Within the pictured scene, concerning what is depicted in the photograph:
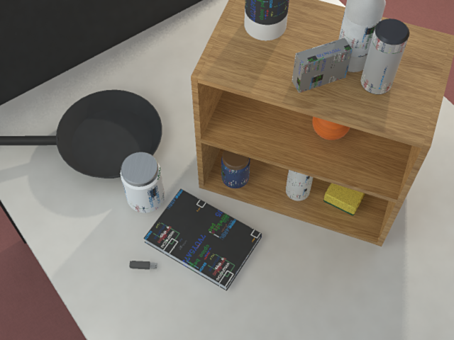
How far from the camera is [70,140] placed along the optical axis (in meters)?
1.542

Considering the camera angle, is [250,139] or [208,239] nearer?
[250,139]

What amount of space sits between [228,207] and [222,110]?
23.6 cm

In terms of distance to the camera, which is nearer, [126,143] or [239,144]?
[239,144]

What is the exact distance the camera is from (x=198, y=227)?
141.6cm

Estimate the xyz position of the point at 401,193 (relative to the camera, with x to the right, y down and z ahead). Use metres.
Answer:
(0.318, 0.043, 1.219)

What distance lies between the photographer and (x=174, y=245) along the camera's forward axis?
54.92 inches

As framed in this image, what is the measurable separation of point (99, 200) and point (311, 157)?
48.9 centimetres

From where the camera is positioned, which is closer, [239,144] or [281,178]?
[239,144]

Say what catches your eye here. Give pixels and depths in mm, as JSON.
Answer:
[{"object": "jar", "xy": [142, 182], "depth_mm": 1346}, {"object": "can", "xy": [384, 55], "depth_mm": 1037}]

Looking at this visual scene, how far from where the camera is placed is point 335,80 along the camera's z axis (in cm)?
113.8

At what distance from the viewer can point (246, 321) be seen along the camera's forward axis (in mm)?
1333

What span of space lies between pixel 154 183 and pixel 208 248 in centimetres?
17.7

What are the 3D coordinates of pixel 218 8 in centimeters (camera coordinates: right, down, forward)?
(-2.3, -42.6, 176.1)

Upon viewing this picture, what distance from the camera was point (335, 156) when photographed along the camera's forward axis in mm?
1289

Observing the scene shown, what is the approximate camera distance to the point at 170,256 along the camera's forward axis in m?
1.403

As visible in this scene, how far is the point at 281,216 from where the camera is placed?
1.452m

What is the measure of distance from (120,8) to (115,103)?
0.234 meters
